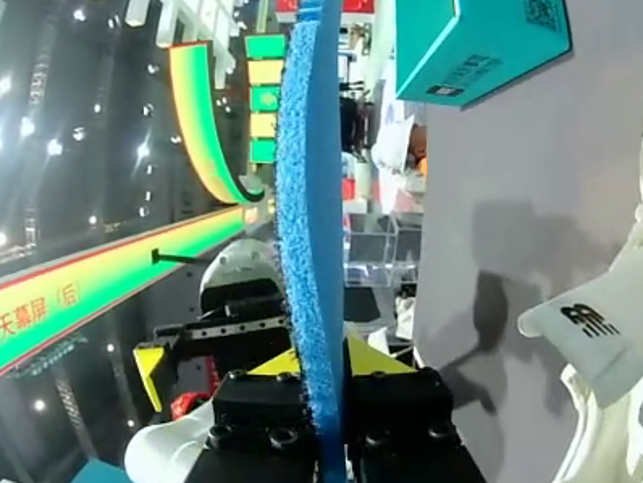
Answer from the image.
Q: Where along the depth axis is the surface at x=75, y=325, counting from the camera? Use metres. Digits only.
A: 4.70
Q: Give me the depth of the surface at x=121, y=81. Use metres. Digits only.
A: 5.31
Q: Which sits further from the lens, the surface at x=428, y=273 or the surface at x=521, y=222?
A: surface at x=428, y=273
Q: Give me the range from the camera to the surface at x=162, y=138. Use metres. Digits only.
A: 6.91
